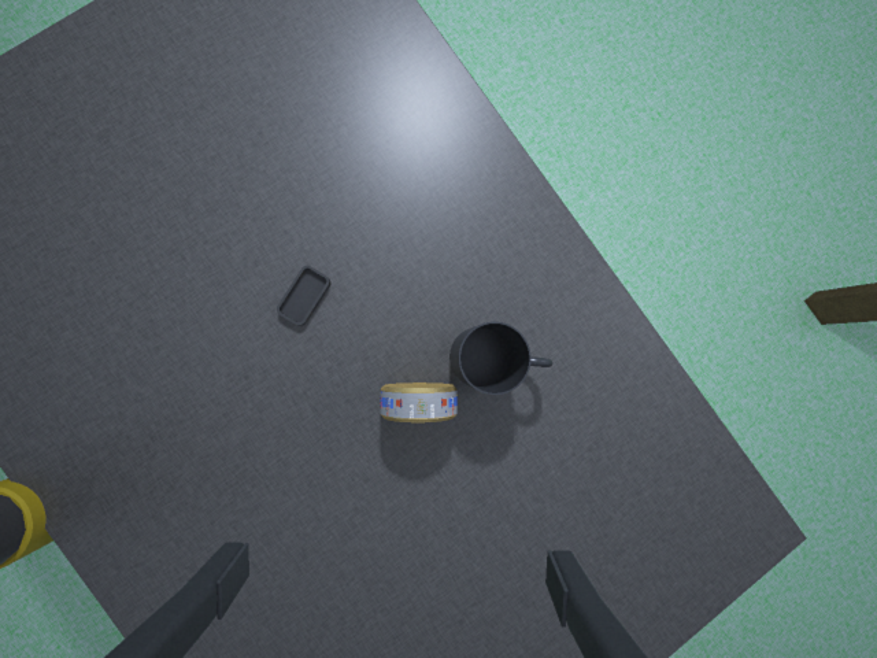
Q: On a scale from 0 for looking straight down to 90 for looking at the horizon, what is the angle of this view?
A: 5 degrees
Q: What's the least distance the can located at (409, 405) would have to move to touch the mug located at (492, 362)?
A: 0.011 meters
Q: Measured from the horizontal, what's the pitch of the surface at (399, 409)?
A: 30 degrees
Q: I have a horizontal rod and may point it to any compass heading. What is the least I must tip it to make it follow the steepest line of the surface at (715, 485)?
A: 0 degrees
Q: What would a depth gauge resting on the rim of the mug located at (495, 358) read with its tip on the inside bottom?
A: 0.085 meters
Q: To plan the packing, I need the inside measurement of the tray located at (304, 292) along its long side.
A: 0.061 meters
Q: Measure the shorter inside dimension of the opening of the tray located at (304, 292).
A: 0.031 meters
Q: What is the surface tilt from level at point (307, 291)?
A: 0 degrees
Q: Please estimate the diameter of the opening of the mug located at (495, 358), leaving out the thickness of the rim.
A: 0.071 meters
